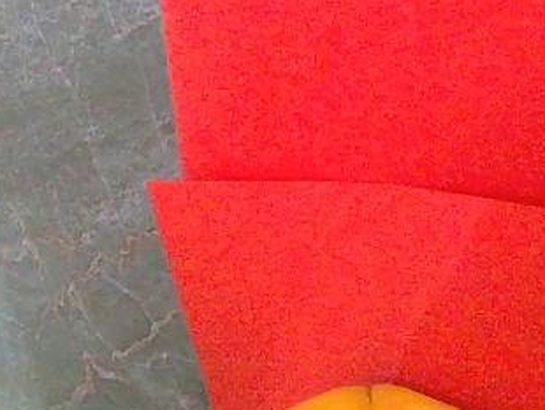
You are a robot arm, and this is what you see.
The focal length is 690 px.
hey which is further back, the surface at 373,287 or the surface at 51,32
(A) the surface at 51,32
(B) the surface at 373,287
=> A
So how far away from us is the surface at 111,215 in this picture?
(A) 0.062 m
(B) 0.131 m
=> B
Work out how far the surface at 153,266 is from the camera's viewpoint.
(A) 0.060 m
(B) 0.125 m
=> B
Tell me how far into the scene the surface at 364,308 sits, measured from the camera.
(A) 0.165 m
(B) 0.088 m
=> B
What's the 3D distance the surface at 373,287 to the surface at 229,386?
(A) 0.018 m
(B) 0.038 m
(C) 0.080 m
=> B
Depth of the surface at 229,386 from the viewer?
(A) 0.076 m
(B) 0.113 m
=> B
